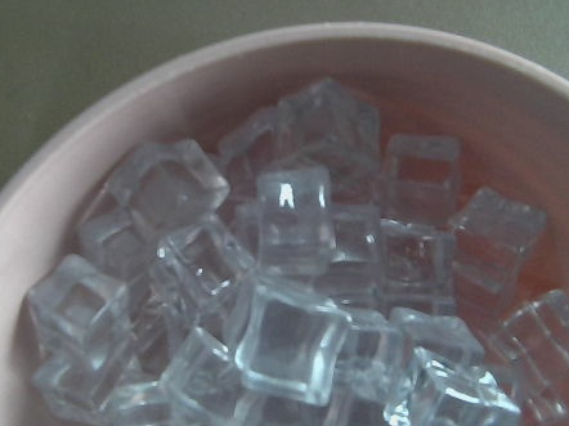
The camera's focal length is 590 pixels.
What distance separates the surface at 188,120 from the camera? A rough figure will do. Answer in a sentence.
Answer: The depth of the surface at 188,120 is 0.16 meters.
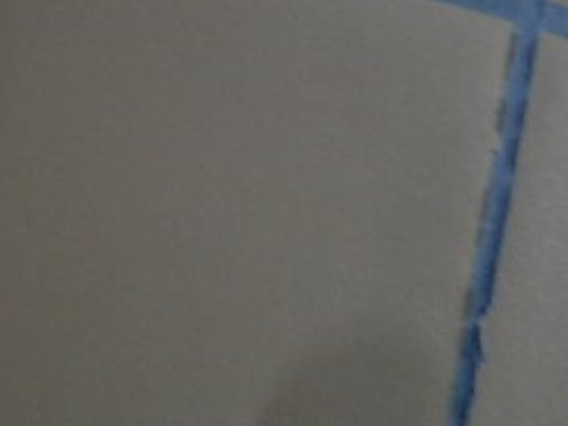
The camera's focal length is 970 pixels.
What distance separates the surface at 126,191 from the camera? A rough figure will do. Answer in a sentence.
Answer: The depth of the surface at 126,191 is 0.28 meters.
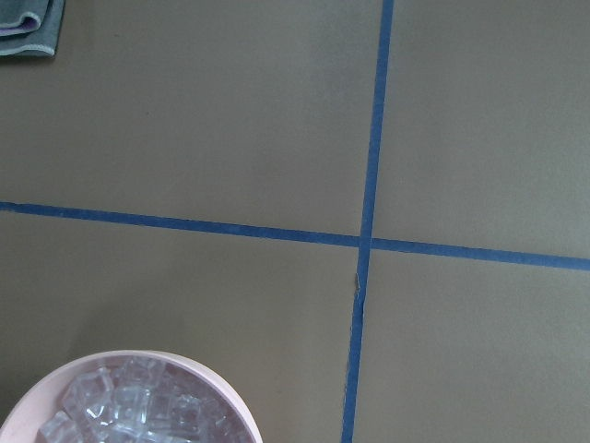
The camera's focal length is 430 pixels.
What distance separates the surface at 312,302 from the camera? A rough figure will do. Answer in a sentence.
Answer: The depth of the surface at 312,302 is 0.39 meters.
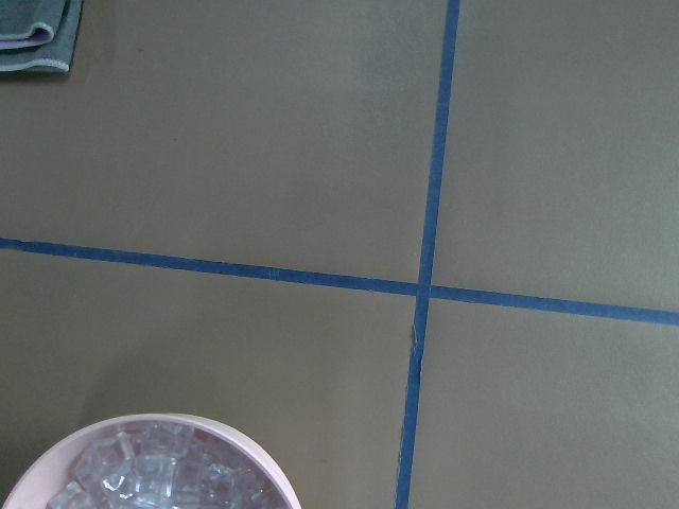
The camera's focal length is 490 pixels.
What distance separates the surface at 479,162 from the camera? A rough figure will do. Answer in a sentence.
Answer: The depth of the surface at 479,162 is 0.40 meters.
